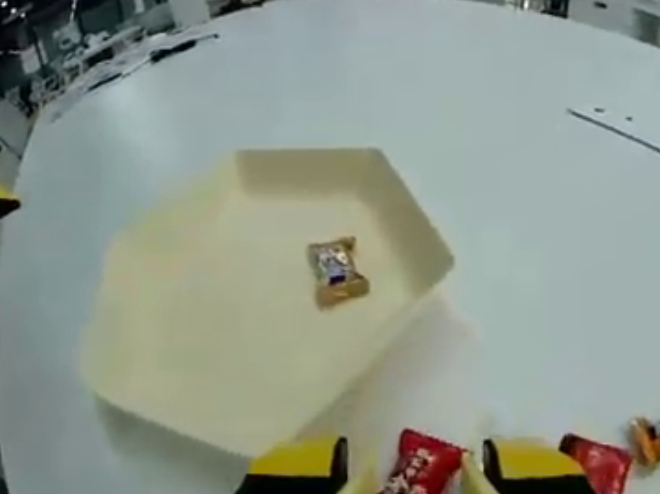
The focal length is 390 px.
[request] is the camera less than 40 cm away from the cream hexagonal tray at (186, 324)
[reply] yes
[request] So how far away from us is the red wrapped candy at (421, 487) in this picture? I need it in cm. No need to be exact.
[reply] 12 cm
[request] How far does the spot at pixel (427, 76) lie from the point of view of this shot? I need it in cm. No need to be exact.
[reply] 43 cm
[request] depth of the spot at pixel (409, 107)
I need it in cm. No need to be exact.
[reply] 37 cm
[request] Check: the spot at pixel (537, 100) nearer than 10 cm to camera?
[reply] no
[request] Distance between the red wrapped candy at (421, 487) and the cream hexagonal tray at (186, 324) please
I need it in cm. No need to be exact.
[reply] 16 cm
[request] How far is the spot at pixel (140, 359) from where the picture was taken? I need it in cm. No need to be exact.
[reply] 20 cm
